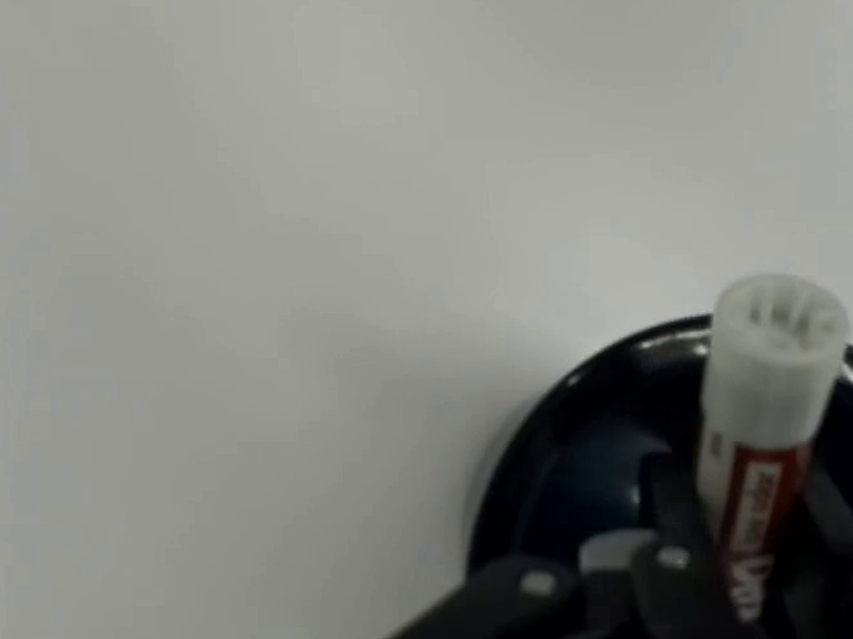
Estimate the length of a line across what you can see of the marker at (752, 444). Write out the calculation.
Physical size: about 1.6 cm
Edge pixels: (700, 436), (810, 453)
Size in pixels = sqrt((810 - 700)^2 + (453 - 436)^2) = 111 px
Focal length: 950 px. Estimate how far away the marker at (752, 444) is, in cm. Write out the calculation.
Distance from the camera = focal length * physical size / size in pixels = 950 * 1.6 / 111 = 13.7 cm
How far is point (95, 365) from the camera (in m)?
0.259
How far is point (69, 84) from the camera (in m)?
0.259
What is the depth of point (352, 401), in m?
0.269
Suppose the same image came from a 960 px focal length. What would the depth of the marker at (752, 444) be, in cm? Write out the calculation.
Distance from the camera = focal length * physical size / size in pixels = 960 * 1.6 / 111 = 13.8 cm
